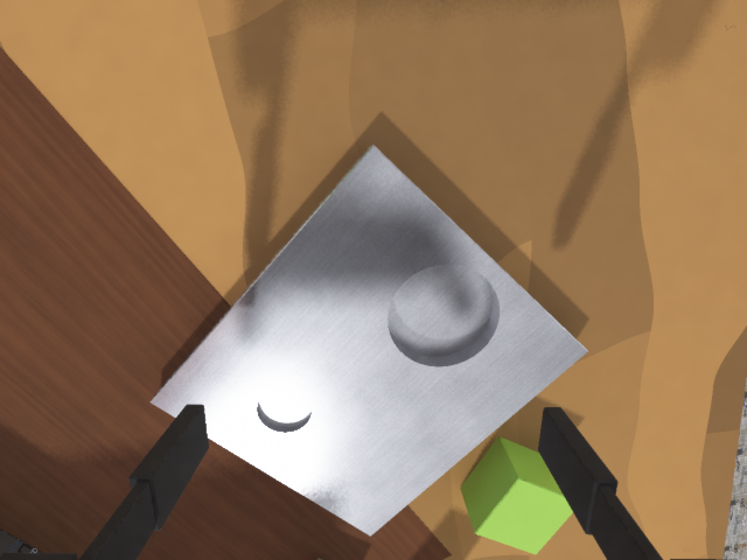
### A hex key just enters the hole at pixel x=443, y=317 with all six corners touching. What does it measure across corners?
4 cm

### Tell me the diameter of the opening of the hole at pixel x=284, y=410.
2 cm

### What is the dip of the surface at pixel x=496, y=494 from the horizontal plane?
89°

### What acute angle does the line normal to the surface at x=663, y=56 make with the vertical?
0°

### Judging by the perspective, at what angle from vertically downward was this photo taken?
20°

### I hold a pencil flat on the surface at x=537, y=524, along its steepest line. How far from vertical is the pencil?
90°

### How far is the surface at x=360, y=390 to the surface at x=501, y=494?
7 cm

